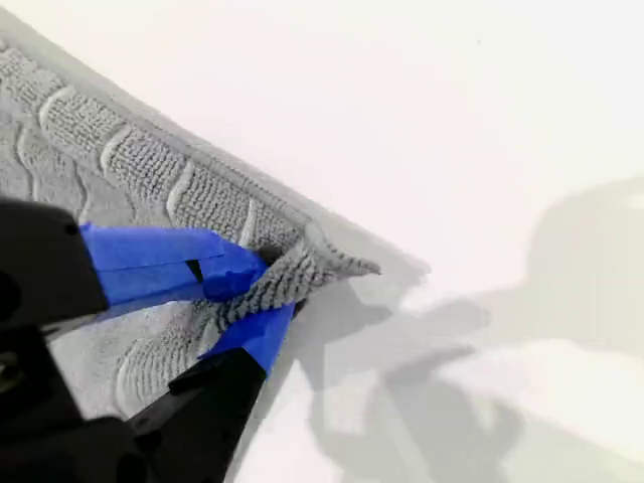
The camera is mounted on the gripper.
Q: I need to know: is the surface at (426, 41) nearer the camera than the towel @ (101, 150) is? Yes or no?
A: yes
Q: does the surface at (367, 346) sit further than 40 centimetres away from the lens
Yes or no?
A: no
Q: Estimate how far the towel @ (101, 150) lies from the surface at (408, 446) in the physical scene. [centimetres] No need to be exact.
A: Estimated: 16 centimetres.
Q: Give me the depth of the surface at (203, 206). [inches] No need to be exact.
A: It's about 6 inches away.
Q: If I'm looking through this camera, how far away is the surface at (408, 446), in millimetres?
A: Roughly 167 millimetres from the viewpoint.
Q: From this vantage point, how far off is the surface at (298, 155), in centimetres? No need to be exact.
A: Looks like 15 centimetres.
